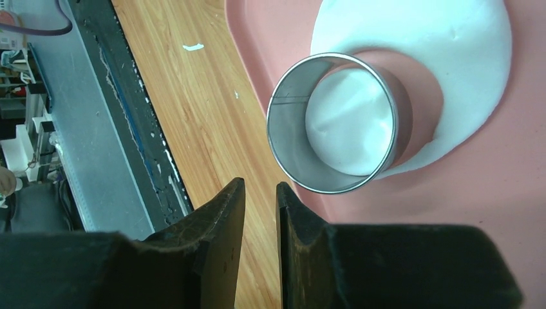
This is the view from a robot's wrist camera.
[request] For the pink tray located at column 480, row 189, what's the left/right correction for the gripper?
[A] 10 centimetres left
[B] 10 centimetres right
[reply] B
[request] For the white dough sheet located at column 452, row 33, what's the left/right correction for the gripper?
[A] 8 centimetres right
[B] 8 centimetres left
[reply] A
